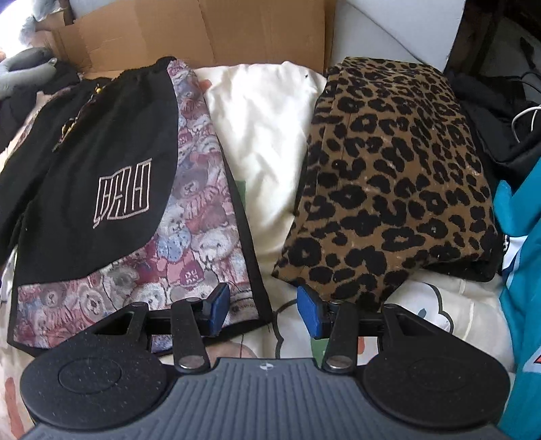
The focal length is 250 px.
Q: Measured from the camera, is the spot at (248, 229) farther than the spot at (136, 135)?
A: no
Q: Can you tell me which is farther away, the spot at (375, 297) or the spot at (249, 95)?
A: spot at (249, 95)
Q: How far does the camera sit from the spot at (449, 206), in mm? Number only.
A: 179
Q: Looking at this photo, what's the depth of the spot at (277, 245), in mm? Number only.
A: 221
Q: How long would a straight line from the spot at (248, 229) to the spot at (249, 95) be, in mm? Number only.
A: 234
Q: is the spot at (357, 76) further away than 500 millimetres from cam
A: no
